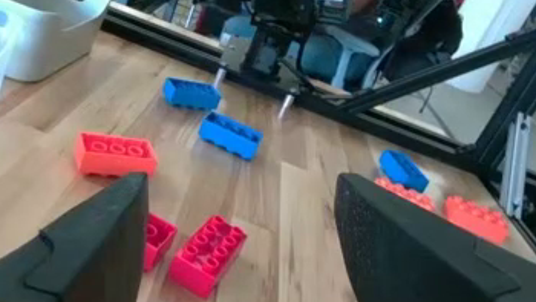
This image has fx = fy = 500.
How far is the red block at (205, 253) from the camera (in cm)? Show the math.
Real size ≈ 3.3 cm
Opposite edges: (187, 240), (227, 269)
Size in pixels = √((227 - 187)² + (269 - 240)²) = 49 px
Depth = focal length × real size / size in pixels = 500 × 3.3 / 49 = 33.7 cm
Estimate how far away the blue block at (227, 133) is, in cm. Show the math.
Real size ≈ 6.4 cm
Opposite edges: (202, 122), (256, 147)
Size in pixels = √((256 - 202)² + (147 - 122)²) = 60 px
Depth = focal length × real size / size in pixels = 500 × 6.4 / 60 = 53.3 cm
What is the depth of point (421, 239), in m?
0.075
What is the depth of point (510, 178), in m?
0.657
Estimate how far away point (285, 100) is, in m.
0.725
